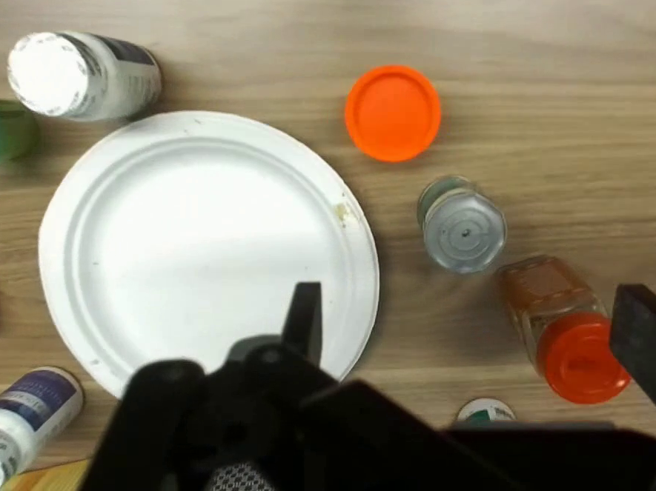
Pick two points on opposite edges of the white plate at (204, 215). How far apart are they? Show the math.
Actual size ~ 21.7 cm
Edge pixels: (39, 263), (372, 236)
Apparent size = sqrt((372 - 39)**2 + (263 - 236)**2) = 334 px
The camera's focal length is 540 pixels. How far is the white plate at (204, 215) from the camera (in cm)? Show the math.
Depth = focal length * actual size / apparent size = 540 * 21.7 / 334 = 35.1 cm
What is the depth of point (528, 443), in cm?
9.2
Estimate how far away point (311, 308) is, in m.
0.139
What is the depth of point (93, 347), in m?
0.367
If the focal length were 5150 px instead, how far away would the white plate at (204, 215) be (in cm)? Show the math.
Depth = focal length * actual size / apparent size = 5150 * 21.7 / 334 = 334.6 cm
